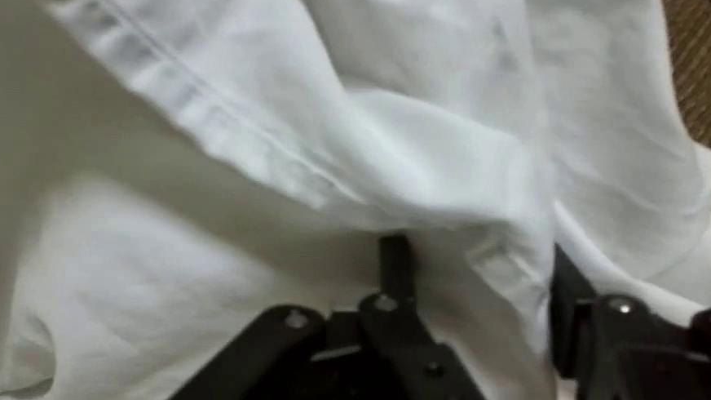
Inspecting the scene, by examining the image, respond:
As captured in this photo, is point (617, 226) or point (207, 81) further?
point (617, 226)

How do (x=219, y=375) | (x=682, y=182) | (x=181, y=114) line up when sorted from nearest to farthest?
(x=219, y=375) < (x=181, y=114) < (x=682, y=182)

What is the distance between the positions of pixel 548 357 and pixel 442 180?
5.1 cm

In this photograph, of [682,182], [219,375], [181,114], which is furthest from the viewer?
[682,182]

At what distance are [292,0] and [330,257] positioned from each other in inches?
2.54

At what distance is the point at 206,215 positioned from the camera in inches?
6.26

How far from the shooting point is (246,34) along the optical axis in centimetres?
13.6

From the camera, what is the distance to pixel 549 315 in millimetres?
147

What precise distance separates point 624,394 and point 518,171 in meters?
0.06

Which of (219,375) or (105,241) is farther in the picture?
(105,241)

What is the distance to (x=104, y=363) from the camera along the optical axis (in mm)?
169

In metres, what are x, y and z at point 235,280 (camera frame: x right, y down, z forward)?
(-0.032, 0.022, 0.159)

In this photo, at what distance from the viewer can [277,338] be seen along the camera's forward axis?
0.367 ft

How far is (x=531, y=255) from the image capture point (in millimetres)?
134

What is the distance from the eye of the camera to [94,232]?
16.8cm

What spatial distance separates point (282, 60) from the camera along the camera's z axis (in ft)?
0.45

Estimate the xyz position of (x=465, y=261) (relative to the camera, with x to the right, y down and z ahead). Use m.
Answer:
(0.026, 0.014, 0.140)

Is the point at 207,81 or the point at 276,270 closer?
the point at 207,81

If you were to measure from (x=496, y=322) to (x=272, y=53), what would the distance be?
3.23 inches

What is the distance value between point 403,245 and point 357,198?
0.02 meters

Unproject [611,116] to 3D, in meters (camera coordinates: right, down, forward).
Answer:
(0.068, -0.022, 0.159)

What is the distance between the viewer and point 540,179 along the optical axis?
0.14 metres
